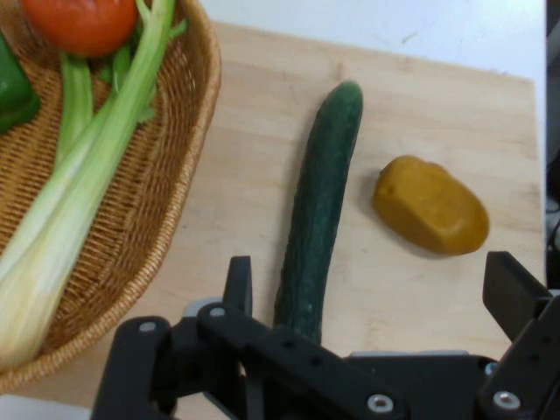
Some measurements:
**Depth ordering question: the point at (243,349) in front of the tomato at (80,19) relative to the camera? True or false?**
True

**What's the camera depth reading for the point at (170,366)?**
Maybe 12.9 centimeters.

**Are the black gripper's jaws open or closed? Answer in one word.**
Open

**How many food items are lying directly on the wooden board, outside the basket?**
Two items

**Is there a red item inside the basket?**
Yes, there is a red item inside the basket.

